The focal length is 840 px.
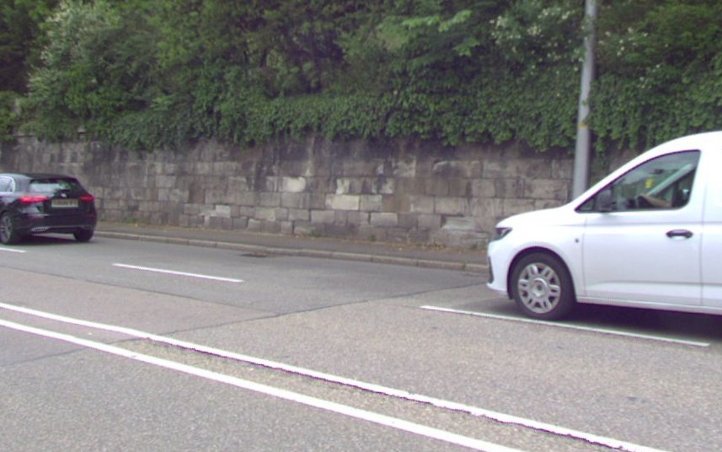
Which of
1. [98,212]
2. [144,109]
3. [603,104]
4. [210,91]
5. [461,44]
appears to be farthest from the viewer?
[144,109]

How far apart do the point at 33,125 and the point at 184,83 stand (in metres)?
7.54

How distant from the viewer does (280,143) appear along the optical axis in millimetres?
16963

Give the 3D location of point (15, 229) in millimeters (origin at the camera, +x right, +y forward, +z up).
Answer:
(-6695, 16453, -60)

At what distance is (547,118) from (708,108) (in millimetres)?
2414

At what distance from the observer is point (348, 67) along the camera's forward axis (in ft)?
57.5

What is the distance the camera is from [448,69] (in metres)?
13.6

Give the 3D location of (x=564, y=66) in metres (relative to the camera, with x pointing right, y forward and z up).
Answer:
(3.11, 12.69, 2.38)

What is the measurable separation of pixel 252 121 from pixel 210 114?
127 cm

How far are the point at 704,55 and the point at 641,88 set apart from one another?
3.42ft

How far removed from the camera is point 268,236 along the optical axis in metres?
17.5

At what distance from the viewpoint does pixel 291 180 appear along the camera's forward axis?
17102mm

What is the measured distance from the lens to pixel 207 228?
62.2 feet

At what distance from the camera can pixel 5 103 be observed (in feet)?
102

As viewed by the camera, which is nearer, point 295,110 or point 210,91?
point 295,110

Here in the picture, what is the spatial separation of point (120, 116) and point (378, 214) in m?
8.88

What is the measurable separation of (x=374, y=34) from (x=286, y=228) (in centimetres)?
454

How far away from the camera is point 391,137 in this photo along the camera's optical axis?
48.7 ft

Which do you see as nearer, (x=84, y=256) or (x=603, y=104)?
(x=603, y=104)

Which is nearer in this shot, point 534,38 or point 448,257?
point 534,38

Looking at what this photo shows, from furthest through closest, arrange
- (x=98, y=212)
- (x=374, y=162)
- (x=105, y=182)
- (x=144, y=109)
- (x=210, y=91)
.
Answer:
(x=105, y=182) > (x=144, y=109) > (x=210, y=91) > (x=98, y=212) > (x=374, y=162)

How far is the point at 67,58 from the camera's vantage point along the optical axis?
2220cm

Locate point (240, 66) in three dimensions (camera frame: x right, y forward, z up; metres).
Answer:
(-2.64, 18.22, 3.41)
